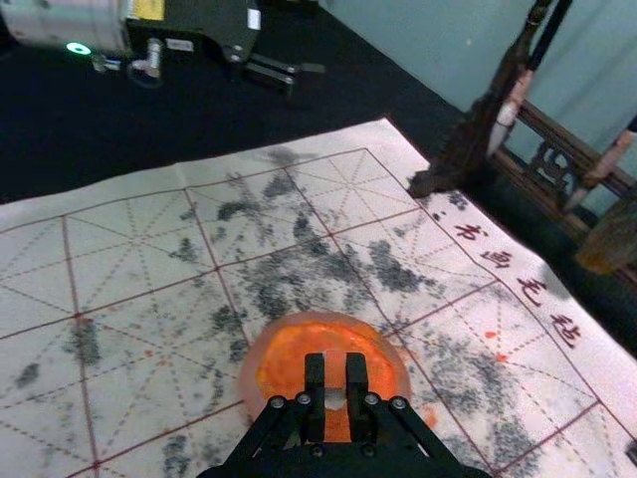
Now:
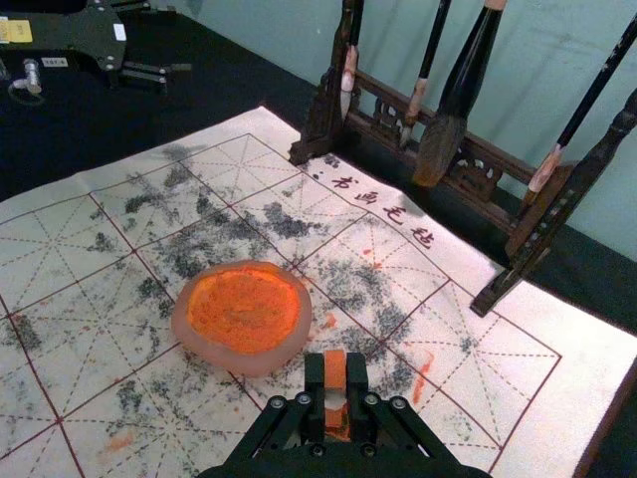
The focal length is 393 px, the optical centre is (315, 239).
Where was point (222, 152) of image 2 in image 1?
[333, 166]
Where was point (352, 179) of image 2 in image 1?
[480, 230]
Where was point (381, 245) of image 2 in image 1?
[510, 330]
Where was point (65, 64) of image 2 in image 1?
[189, 48]
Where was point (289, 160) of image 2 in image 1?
[407, 190]
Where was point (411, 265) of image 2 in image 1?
[548, 369]
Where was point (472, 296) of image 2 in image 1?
[630, 436]
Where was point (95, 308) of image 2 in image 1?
[162, 329]
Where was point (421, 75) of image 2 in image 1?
[631, 127]
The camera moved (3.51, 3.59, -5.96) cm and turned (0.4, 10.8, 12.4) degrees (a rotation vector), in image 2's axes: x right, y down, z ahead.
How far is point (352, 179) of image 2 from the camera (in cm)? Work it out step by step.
Match in image 1: (480, 230)
Lens distortion: small
With the camera's turn undone = (480, 230) rotated by (-0.4, -10.8, -12.4) degrees = (394, 208)
Shift in x = 394 - 352 = 42 px
Pixels from centre = 394 - 315 = 79 px
Depth = (focal length * move right - pixels from centre * move ahead) / shift = (393 * 3.51 - 79 * (-5.96)) / 42 = (1379.43 - (-470.84)) / 42 = 1850.27 / 42 = 44.1 cm
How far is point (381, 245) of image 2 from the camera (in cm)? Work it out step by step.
Match in image 1: (510, 330)
Lens distortion: small
With the camera's turn undone = (510, 330) rotated by (-0.4, -10.8, -12.4) degrees = (439, 293)
Shift in x = 439 - 381 = 58 px
Pixels from centre = 439 - 315 = 124 px
Depth = (focal length * move right - pixels from centre * move ahead) / shift = (393 * 3.51 - 124 * (-5.96)) / 58 = (1379.43 - (-739.04)) / 58 = 2118.47 / 58 = 36.5 cm
